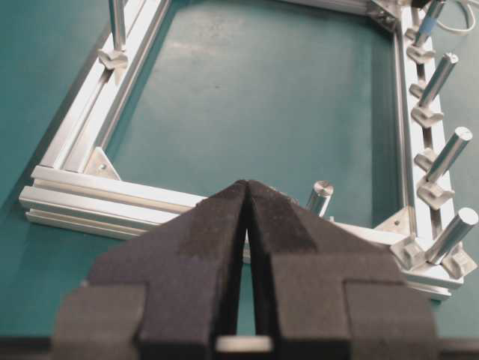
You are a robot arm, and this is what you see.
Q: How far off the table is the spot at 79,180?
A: roughly 2.8 cm
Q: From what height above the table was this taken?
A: roughly 30.2 cm
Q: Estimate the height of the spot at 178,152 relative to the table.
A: roughly 0.0 cm
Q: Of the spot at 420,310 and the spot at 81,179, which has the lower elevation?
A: the spot at 81,179
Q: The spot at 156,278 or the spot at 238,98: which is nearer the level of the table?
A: the spot at 238,98
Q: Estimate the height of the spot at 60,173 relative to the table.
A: roughly 2.8 cm
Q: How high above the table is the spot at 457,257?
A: roughly 3.5 cm
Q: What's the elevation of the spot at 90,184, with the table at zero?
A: roughly 2.9 cm
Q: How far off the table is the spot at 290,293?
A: roughly 24.5 cm
